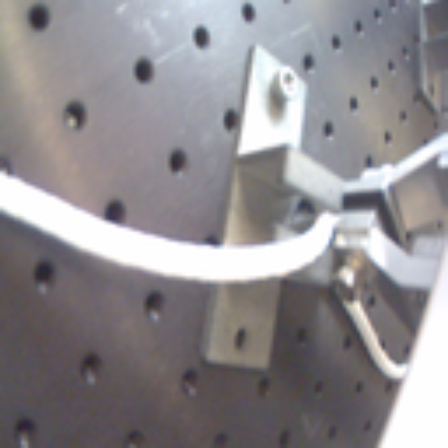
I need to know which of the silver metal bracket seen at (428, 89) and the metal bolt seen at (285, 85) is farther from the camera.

the silver metal bracket

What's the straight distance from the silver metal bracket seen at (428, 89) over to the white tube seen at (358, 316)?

about 13.9 cm

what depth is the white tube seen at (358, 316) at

about 15.8 cm

